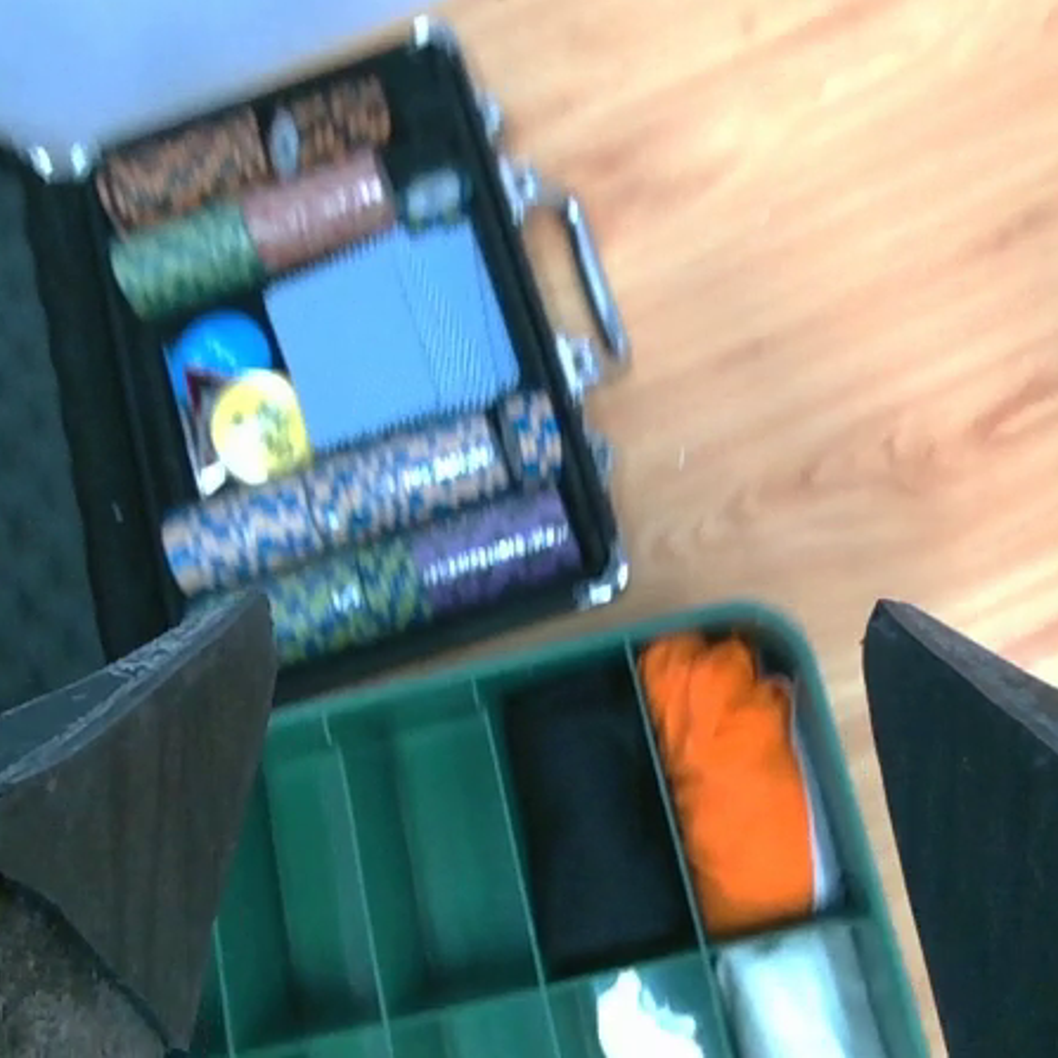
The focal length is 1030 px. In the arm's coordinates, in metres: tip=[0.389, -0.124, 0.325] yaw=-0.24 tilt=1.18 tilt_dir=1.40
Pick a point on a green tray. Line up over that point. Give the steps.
Green tray: pixel (375, 952)
Going straight down, the gripper lands at: (667, 728)
Error right in the picture ~ -0.116 m
Error up in the picture ~ -0.085 m
Picture right, in the arm's axes = (cos(yaw), sin(yaw)) = (cos(-0.24), sin(-0.24)) = (0.971, -0.238)
Picture up, in the arm's axes = (-sin(yaw), cos(yaw)) = (0.238, 0.971)
Move = error right * picture right + error up * picture up = -0.116 * (0.971, -0.238) + (-0.085) * (0.238, 0.971) = (-0.133, -0.055) m
Target = tip + move = (0.389, -0.124) + (-0.133, -0.055) = (0.256, -0.179) m
Distance to move = sqrt((-0.133)**2 + (-0.055)**2) = 0.144 m
Lined up before moving (within 0.02 m)? 0.144 >= 0.02, so no
